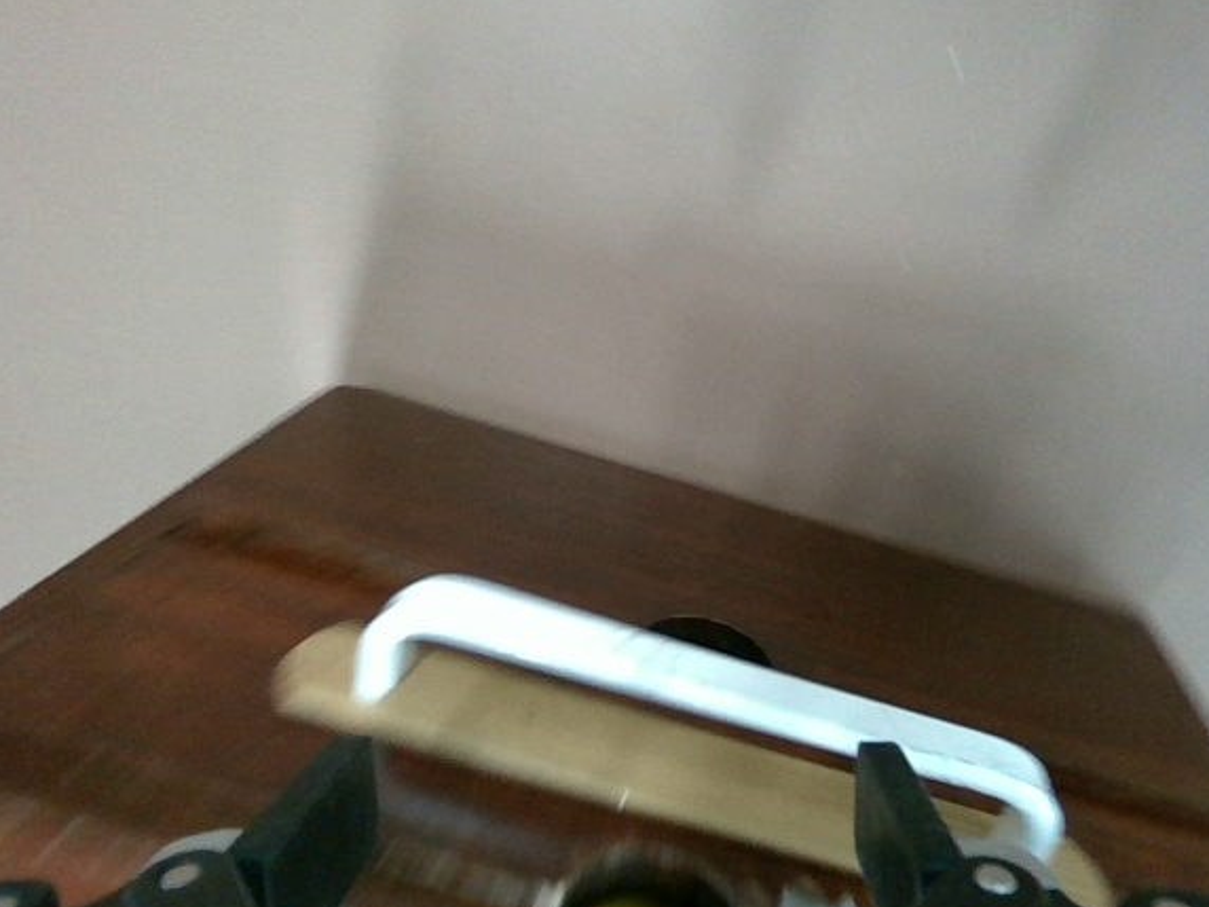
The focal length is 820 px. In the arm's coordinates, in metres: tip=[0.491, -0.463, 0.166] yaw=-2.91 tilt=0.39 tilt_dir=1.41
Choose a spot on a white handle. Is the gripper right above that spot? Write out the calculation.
White handle: pixel (704, 675)
Spot straight below the gripper: (637, 701)
Offset right in the image ≈ 0.016 m
Offset up in the image ≈ 0.006 m
Image right, in the arm's axes = (cos(yaw), sin(yaw)) = (cos(-2.91), sin(-2.91)) = (-0.973, -0.230)
Image up, in the arm's axes = (-sin(yaw), cos(yaw)) = (0.230, -0.973)
Move = offset right × image right + offset up × image up = 0.016 × (-0.973, -0.230) + 0.006 × (0.230, -0.973) = (-0.014, -0.010) m
Goal = tip + move = (0.491, -0.463) + (-0.014, -0.010) = (0.477, -0.473) m
Distance to move = √((-0.014)² + (-0.010)²) = 0.017 m
Lined up (within 0.02 m)? 0.017 < 0.02, so yes
